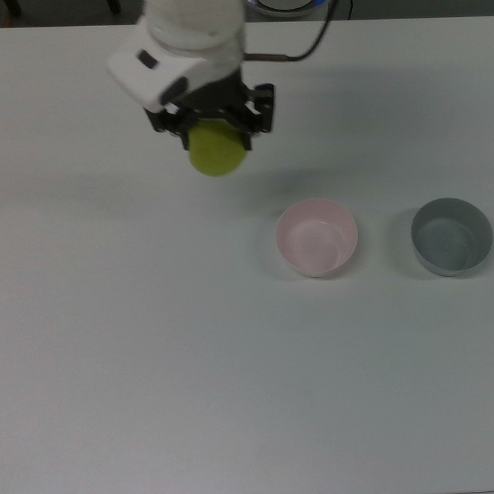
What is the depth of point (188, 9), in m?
0.491
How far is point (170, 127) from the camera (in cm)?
71.0
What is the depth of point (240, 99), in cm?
66.0
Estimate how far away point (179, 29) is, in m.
0.516
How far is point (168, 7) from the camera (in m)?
0.490
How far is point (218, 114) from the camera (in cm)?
66.8
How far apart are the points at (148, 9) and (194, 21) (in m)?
0.042
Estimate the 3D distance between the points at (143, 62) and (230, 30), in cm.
8.3
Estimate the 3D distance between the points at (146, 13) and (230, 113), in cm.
16.4
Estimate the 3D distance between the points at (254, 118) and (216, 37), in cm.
18.6
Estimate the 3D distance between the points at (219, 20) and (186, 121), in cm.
18.3
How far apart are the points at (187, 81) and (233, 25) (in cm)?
6.7
